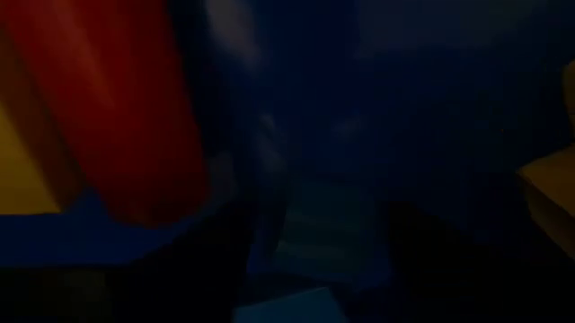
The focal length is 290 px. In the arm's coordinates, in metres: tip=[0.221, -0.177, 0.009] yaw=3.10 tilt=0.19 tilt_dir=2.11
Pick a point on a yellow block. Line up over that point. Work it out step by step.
Yellow block: at (40, 182)
Spot straight below the gripper: (319, 211)
Offset right in the picture ≈ -0.071 m
Offset up in the picture ≈ 0.033 m
Picture right, in the arm's axes = (cos(yaw), sin(yaw)) = (cos(3.10), sin(3.10)) = (-0.999, 0.042)
Picture up, in the arm's axes = (-sin(yaw), cos(yaw)) = (-0.042, -0.999)
Move = offset right × picture right + offset up × picture up = -0.071 × (-0.999, 0.042) + 0.033 × (-0.042, -0.999) = (0.070, -0.036) m
Goal = tip + move = (0.221, -0.177) + (0.070, -0.036) = (0.291, -0.213) m
Distance to move = √(0.070² + (-0.036)²) = 0.079 m
Already lined up (within 0.02 m)? 0.079 ≥ 0.02, so no
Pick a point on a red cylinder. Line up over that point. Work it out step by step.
Red cylinder: at (96, 44)
Spot straight below the gripper: (319, 211)
Offset right in the picture ≈ -0.051 m
Offset up in the picture ≈ 0.062 m
Picture right, in the arm's axes = (cos(yaw), sin(yaw)) = (cos(3.10), sin(3.10)) = (-0.999, 0.042)
Picture up, in the arm's axes = (-sin(yaw), cos(yaw)) = (-0.042, -0.999)
Move = offset right × picture right + offset up × picture up = -0.051 × (-0.999, 0.042) + 0.062 × (-0.042, -0.999) = (0.048, -0.064) m
Goal = tip + move = (0.221, -0.177) + (0.048, -0.064) = (0.269, -0.241) m
Distance to move = √(0.048² + (-0.064)²) = 0.080 m
Already lined up (within 0.02 m)? 0.080 ≥ 0.02, so no
